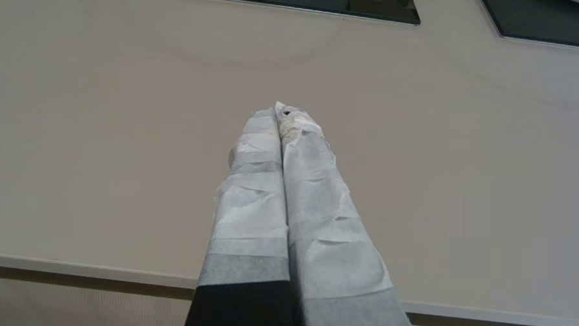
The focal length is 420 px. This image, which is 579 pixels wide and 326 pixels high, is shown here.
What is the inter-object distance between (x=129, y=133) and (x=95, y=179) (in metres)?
0.040

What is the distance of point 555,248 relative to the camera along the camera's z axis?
0.272 m

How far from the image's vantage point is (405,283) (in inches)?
9.43

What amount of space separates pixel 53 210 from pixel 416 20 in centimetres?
34.6

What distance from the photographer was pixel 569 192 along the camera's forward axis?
0.302 metres

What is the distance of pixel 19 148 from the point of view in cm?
24.3

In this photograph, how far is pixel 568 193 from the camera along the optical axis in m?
0.301

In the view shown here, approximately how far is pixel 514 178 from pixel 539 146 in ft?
0.146

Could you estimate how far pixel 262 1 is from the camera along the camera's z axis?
1.229 ft

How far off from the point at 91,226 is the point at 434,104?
261mm

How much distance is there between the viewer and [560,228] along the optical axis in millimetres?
282

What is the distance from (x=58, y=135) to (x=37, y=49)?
9.1cm

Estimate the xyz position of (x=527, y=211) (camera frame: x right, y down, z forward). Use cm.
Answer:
(15.2, 3.1, 28.6)

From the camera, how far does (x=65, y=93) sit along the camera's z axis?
27.4 cm

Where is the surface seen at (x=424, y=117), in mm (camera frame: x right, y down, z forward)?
(100, -34, 322)

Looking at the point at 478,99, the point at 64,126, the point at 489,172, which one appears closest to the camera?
the point at 64,126

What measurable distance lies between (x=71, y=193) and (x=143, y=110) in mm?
76

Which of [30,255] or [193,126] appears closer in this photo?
[30,255]

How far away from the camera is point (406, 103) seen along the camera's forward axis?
0.328m

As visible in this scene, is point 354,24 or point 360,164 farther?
point 354,24

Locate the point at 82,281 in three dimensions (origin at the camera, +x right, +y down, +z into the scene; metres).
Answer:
(-0.109, 0.062, 0.210)

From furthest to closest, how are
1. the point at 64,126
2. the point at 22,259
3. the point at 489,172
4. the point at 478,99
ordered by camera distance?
1. the point at 478,99
2. the point at 489,172
3. the point at 64,126
4. the point at 22,259
